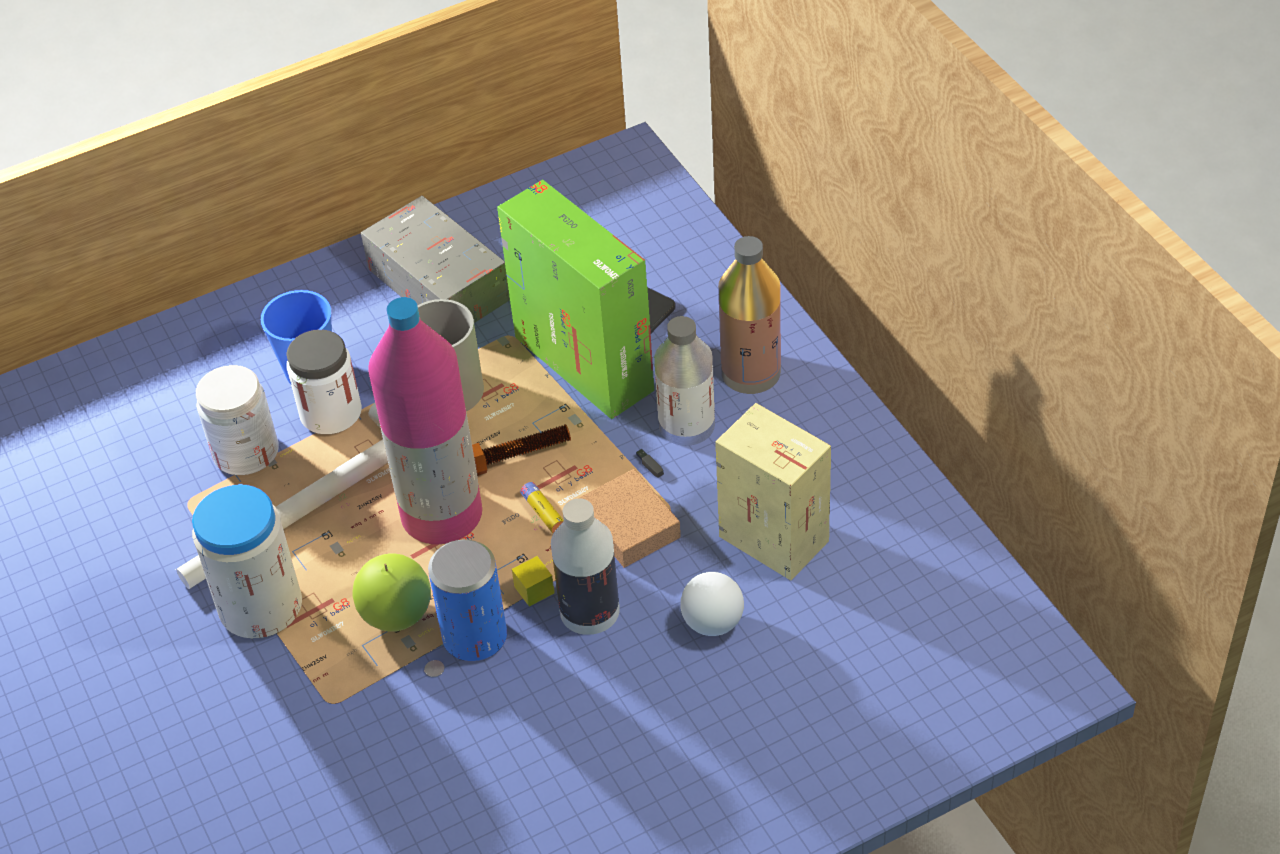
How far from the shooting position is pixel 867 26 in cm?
227.0

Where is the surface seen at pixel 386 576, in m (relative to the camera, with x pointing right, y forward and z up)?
(-0.254, 2.153, -0.150)

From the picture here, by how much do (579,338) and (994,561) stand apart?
1.646 ft

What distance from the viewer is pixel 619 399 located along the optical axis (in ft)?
7.744

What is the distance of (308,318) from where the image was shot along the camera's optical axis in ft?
7.957

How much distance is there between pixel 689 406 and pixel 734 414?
0.297 ft

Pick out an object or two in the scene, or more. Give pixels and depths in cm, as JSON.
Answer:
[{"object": "bolt", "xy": [518, 447], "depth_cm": 232.7}, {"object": "battery", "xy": [541, 506], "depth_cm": 227.4}]

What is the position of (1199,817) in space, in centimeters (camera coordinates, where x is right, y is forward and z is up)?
(74.2, 285.3, -51.8)

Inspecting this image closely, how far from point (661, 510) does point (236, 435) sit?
0.461 metres

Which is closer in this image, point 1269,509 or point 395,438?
point 1269,509

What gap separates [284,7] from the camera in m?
4.112

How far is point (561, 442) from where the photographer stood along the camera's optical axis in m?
2.345

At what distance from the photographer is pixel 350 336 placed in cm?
248.1

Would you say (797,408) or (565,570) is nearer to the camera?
(565,570)

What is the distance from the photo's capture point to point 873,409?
236.4 cm

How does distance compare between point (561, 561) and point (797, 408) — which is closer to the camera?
point (561, 561)

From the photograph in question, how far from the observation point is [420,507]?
2.226 metres

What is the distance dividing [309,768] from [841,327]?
3.025ft
